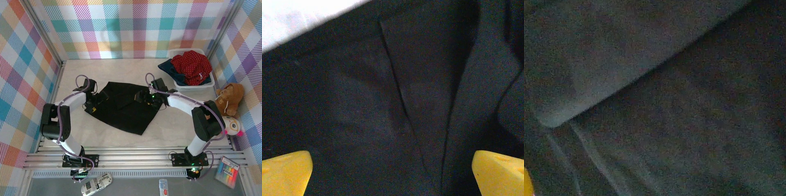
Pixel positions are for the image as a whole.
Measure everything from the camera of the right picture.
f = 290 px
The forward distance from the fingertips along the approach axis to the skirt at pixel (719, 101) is 0.067 meters.
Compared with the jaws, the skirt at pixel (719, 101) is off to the right.
